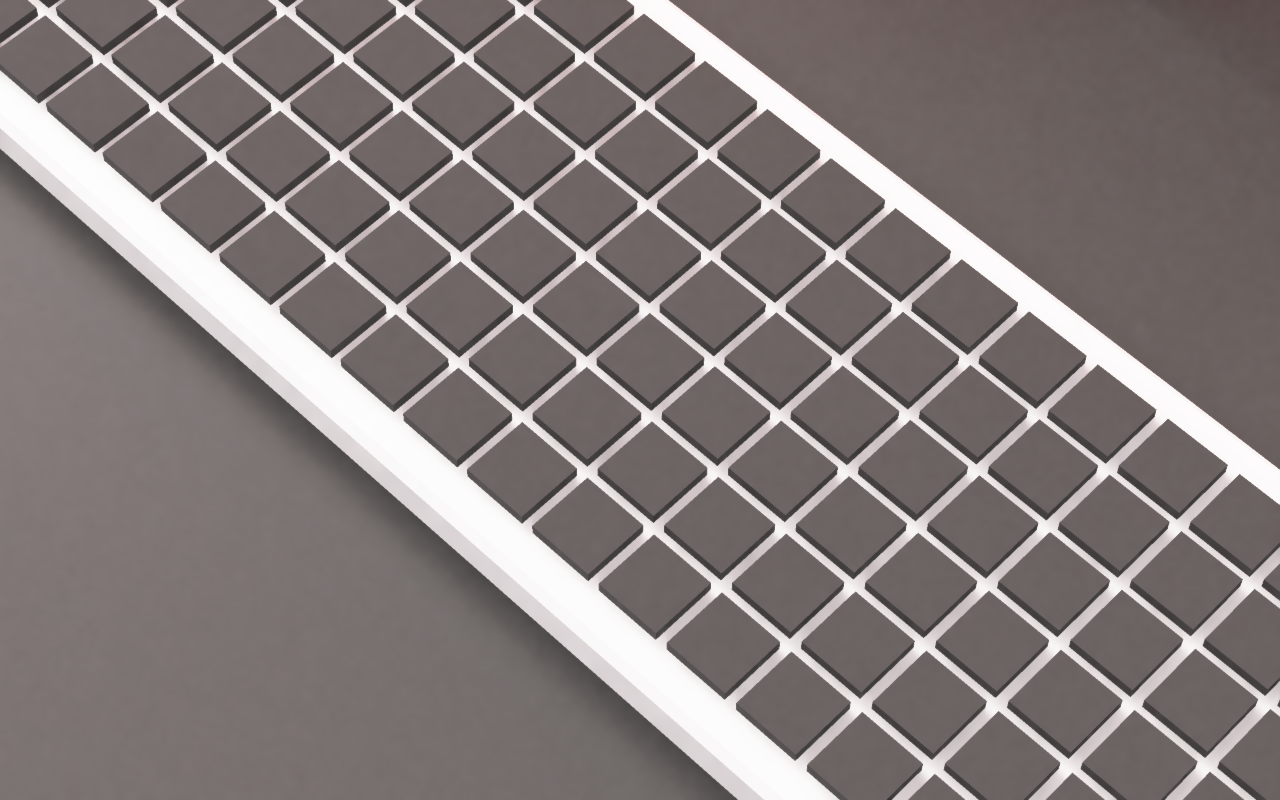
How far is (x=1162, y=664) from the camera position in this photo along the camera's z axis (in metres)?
0.64

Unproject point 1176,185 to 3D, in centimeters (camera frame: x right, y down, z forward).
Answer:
(12.0, -4.8, 71.8)

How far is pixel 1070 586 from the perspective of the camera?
25.37 inches

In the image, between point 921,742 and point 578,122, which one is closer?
point 921,742

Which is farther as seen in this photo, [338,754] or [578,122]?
[578,122]

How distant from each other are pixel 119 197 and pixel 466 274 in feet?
0.26

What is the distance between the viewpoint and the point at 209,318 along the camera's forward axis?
68.5 centimetres

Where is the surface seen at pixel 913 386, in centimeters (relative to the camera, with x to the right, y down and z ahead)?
(5.7, -0.3, 66.9)

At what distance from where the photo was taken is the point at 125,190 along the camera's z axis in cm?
69.6

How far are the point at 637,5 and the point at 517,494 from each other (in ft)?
0.43

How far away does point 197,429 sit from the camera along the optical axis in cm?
68.1

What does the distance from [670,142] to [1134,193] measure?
106 mm

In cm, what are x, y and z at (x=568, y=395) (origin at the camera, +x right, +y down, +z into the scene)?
(-1.5, -0.1, 66.7)

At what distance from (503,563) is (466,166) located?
9.7cm

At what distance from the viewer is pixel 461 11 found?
71.9cm

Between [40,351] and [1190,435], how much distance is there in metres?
0.25

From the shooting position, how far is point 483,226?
689mm

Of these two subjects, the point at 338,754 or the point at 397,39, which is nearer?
the point at 338,754

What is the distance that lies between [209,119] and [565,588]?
140 millimetres

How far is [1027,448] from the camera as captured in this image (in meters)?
0.66

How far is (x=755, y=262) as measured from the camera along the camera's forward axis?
685 mm
